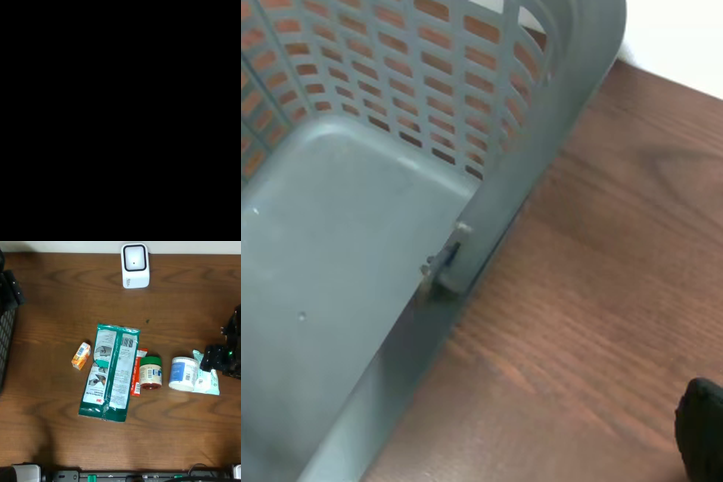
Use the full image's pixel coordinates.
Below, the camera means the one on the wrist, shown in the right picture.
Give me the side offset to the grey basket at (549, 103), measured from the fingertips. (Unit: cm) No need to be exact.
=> right: 3
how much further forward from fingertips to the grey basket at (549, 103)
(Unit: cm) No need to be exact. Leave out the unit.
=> 11
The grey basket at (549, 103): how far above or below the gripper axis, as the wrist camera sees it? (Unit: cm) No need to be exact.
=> up: 4
